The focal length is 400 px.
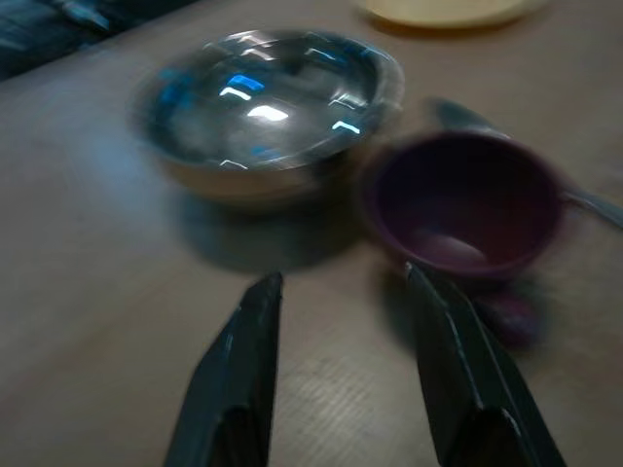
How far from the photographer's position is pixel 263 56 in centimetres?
30.8

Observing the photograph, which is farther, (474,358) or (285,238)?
(285,238)

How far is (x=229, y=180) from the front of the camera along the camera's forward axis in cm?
22.8

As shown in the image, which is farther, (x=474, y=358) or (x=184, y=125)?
(x=184, y=125)

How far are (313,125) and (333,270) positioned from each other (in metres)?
0.11

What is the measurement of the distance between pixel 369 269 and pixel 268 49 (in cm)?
19.0

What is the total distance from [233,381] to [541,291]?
0.20 meters

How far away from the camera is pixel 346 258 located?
0.818 ft

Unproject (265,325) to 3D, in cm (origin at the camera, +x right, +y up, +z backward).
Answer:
(-1.0, -1.8, -8.0)

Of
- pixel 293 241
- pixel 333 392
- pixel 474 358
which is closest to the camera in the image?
pixel 474 358

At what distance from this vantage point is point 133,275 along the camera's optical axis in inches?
10.15

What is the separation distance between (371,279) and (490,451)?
173 millimetres

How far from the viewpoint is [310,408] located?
0.642ft

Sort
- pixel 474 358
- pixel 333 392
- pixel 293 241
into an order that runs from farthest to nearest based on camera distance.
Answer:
pixel 293 241
pixel 333 392
pixel 474 358

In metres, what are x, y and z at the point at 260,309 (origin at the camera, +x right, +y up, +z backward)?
(-0.011, -0.016, -0.083)

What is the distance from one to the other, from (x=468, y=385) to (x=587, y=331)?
182 millimetres

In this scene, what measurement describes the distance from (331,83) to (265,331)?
0.26 metres

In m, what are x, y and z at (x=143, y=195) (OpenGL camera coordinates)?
(-0.133, 0.030, -0.307)

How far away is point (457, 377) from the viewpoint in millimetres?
70

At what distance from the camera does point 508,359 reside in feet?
0.23

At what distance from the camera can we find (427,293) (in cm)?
8.8

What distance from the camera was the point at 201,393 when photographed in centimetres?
6.7

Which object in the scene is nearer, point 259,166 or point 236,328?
point 236,328
